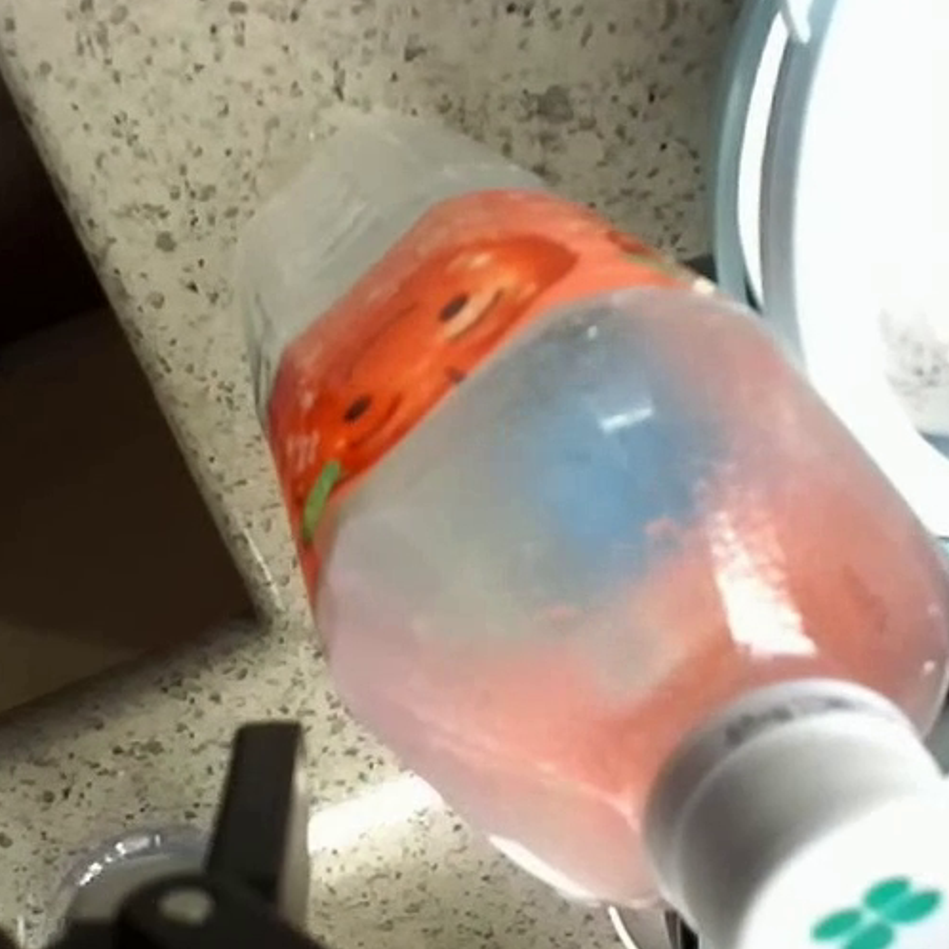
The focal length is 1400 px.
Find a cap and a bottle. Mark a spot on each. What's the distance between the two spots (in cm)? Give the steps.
Cap: at (824, 847), depth ≈ 13.3 cm
Bottle: at (629, 580), depth ≈ 16.2 cm
Difference in the image plane ≈ 3.0 cm
Depth difference = 16.2 − 13.3 = 2.9 cm
Straight-line distance = √(difference in the image plane² + depth difference²) = √(3.0² + 2.9²) = 4.2 cm
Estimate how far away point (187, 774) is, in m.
0.467
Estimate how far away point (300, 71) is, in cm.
37.8
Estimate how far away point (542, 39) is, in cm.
38.5
